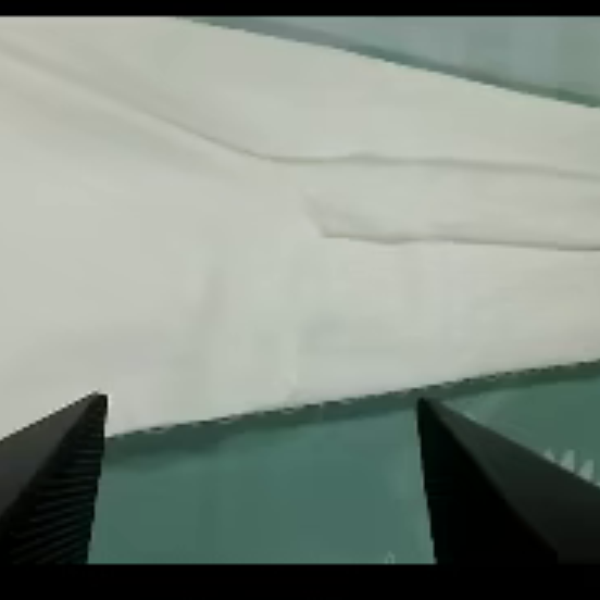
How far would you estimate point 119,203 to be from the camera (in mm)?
319

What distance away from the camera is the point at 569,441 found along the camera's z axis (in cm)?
49.3

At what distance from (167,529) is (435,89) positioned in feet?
0.85

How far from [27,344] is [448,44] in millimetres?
270

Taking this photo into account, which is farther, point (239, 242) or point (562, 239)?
point (562, 239)

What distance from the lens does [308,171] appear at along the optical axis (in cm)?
37.4

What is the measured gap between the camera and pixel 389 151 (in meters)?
0.40

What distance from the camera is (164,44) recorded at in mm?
329

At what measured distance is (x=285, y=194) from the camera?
1.202 feet

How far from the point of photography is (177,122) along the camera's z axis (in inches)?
13.14

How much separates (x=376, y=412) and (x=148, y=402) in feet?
0.42

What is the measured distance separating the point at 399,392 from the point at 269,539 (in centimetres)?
10.2

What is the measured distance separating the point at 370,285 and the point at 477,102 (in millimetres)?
126

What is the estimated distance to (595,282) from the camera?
50.2cm

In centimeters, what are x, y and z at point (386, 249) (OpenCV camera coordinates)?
(4.4, -2.6, 40.3)

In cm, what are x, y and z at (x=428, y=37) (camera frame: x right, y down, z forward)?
(6.8, -13.8, 41.5)

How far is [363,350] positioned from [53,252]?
0.17 meters

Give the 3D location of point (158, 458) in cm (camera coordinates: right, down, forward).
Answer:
(-6.1, 6.8, 33.3)

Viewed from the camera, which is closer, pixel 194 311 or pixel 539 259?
pixel 194 311

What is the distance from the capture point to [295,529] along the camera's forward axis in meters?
0.38
